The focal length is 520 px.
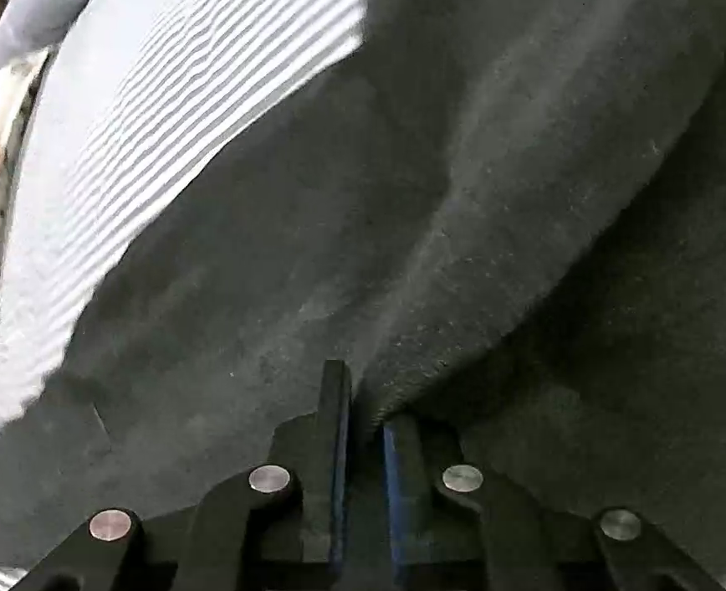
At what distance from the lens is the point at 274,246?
0.216m

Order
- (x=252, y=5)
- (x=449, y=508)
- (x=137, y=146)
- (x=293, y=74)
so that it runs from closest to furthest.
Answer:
1. (x=449, y=508)
2. (x=293, y=74)
3. (x=252, y=5)
4. (x=137, y=146)

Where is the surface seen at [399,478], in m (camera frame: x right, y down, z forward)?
(0.006, 0.032, 0.086)

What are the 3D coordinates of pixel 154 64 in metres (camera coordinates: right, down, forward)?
(-0.191, -0.205, 0.405)

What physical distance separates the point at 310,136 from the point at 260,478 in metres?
0.159

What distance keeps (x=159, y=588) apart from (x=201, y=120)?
30.6 cm

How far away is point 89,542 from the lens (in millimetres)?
64

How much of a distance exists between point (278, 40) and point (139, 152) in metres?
0.161

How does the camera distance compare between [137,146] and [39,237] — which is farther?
[39,237]

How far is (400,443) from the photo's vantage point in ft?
0.316

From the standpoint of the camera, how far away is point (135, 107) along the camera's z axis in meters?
0.402

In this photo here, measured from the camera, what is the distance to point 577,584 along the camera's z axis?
0.214 feet

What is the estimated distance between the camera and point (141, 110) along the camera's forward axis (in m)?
0.393

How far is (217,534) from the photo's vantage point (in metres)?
0.068

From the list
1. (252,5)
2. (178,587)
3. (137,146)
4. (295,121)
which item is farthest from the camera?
(137,146)

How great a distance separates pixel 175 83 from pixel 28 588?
385 mm

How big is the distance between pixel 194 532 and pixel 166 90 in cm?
38.5

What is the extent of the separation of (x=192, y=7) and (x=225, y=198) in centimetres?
27.0

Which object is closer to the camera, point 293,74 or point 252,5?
point 293,74

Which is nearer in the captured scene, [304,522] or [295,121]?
[304,522]

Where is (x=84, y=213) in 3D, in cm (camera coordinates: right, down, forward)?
(-25.8, -7.0, 42.2)

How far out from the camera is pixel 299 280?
206 mm

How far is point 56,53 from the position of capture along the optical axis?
2.758 ft
